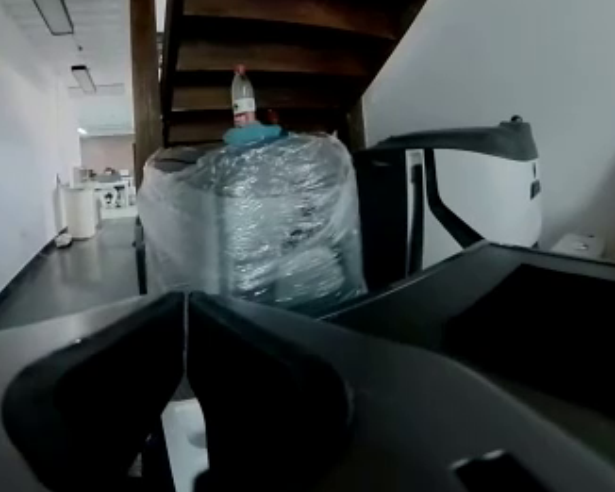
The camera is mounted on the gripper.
Q: How far is the spot at (61, 221) from where the picture was taken in cm?
A: 295.1
Q: How far is the spot at (59, 268) from where the picture was taken in cm?
A: 215.0
Q: How far is the spot at (261, 163) from where the picture was taken in cm?
A: 57.9
Q: How far is the spot at (10, 12) from where the picture was taken in cm?
A: 94.0
Q: How far is the spot at (412, 249) from where the picture was taken in cm?
A: 111.4
Q: How far is the spot at (406, 125) from where the picture was taken in cm?
A: 162.1
Q: How far away from the viewer does the spot at (295, 253) sit in cm?
A: 66.2
